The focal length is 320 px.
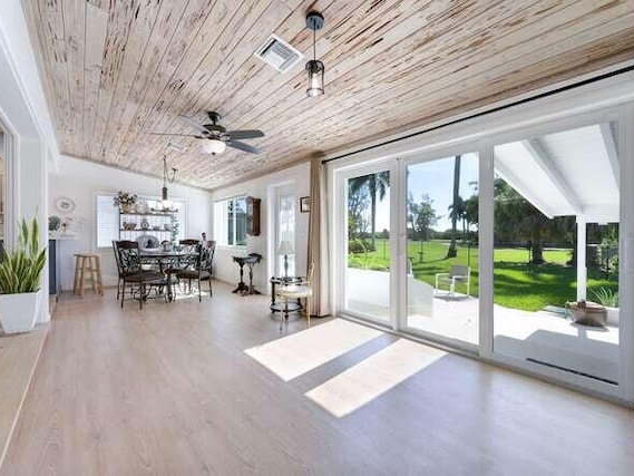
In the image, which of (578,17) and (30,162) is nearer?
(578,17)

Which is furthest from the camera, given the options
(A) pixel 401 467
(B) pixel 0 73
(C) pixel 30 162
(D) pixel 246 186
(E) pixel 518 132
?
(D) pixel 246 186

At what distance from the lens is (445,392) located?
2.47 metres

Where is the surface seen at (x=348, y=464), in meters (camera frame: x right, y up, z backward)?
(0.16, -1.19, -1.69)

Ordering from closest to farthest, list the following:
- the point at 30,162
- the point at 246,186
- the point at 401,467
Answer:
the point at 401,467 → the point at 30,162 → the point at 246,186

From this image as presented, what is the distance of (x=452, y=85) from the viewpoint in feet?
8.94

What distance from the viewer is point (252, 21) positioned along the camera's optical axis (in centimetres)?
222

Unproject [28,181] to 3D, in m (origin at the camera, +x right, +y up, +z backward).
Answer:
(-3.44, 0.68, -3.69)

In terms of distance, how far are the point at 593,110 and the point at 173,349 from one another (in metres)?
4.19

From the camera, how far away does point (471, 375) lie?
9.13ft

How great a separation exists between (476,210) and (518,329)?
1161 millimetres

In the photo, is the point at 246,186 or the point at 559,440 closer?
the point at 559,440

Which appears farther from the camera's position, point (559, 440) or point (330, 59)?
point (330, 59)

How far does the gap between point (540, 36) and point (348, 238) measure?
3005mm

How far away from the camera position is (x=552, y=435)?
1977mm

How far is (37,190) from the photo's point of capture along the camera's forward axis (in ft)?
12.3

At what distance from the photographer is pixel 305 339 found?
3.67m

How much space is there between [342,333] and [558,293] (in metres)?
2.17

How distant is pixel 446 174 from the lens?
11.3 feet

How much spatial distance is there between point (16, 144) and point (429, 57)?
4.49 meters

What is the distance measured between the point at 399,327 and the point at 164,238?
6251 mm

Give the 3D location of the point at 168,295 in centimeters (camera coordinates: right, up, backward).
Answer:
(-259, -101, -548)

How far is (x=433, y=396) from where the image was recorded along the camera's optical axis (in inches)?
95.1
